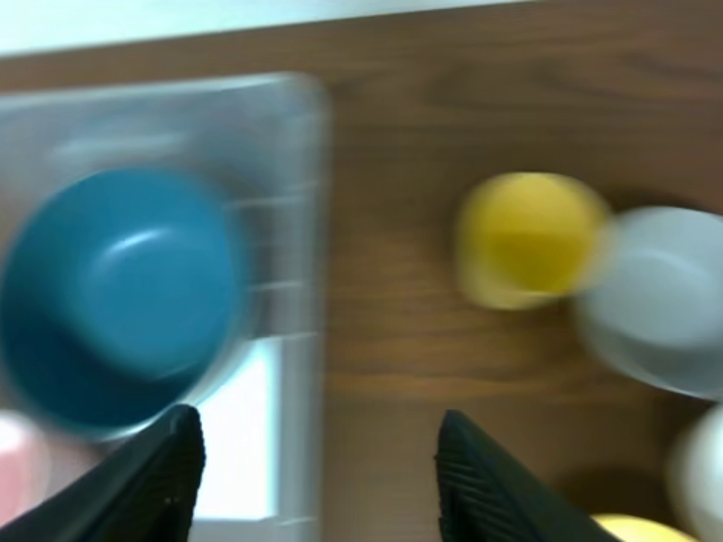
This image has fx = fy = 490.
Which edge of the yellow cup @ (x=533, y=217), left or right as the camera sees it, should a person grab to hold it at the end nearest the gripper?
Left.

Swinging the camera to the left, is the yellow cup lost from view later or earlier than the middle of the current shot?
Earlier.

